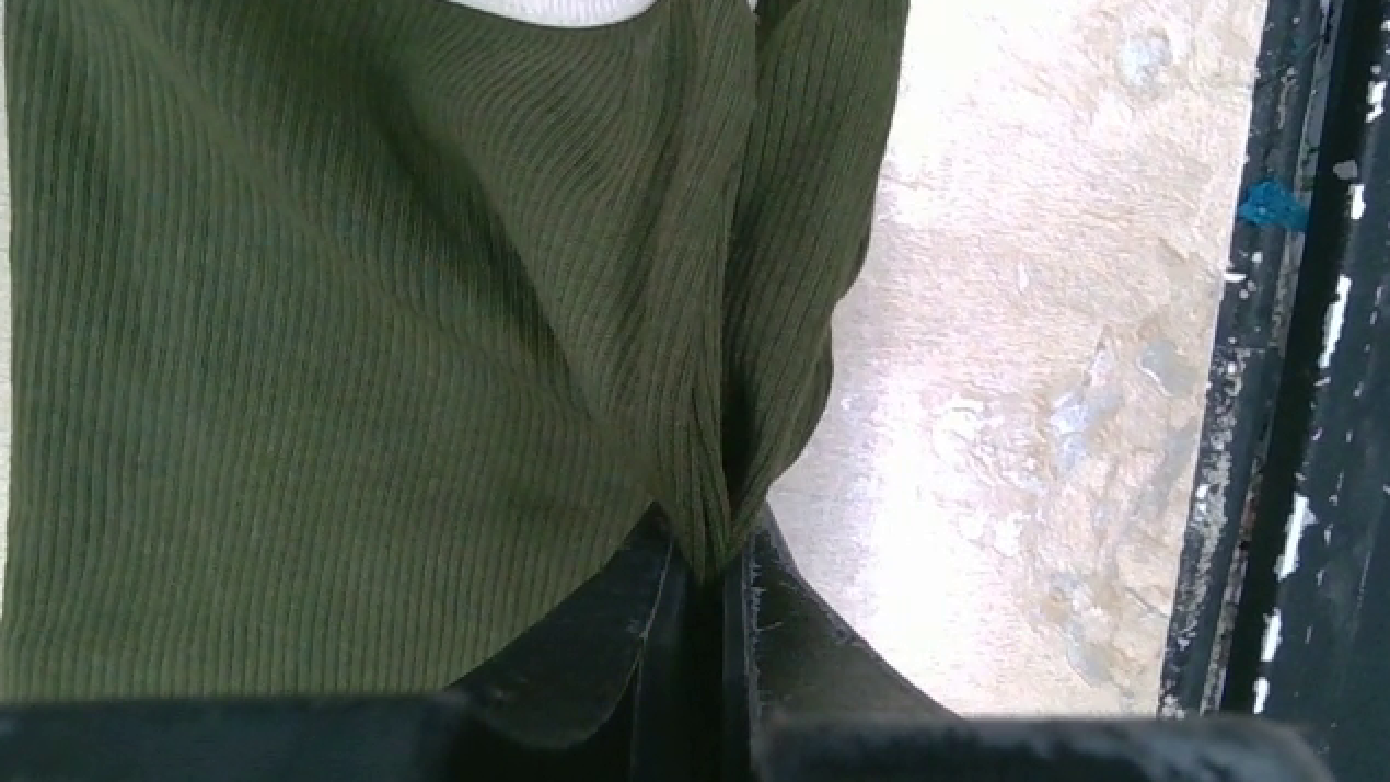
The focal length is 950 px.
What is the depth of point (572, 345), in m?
0.135
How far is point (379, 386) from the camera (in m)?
0.153
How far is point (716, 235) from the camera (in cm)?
12.9
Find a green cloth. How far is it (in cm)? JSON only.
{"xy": [441, 246], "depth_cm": 14.7}
